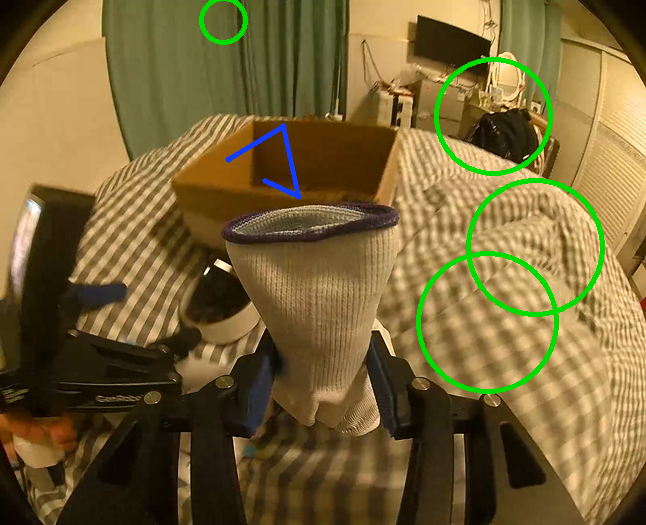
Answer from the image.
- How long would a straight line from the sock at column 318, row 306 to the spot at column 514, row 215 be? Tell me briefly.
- About 358 mm, straight-line.
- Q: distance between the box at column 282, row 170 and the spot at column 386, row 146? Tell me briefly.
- Roughly 167 mm in a straight line.
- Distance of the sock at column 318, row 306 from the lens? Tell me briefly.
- Roughly 79 mm from the viewpoint.
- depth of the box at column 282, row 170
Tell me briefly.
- 372 mm from the camera.
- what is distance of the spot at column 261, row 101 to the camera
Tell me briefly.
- Looks like 1838 mm.
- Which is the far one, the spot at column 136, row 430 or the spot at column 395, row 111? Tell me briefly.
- That would be the spot at column 395, row 111.
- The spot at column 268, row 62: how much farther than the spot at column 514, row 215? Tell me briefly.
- I'd say 1293 mm.
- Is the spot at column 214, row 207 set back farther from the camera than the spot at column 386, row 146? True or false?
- false
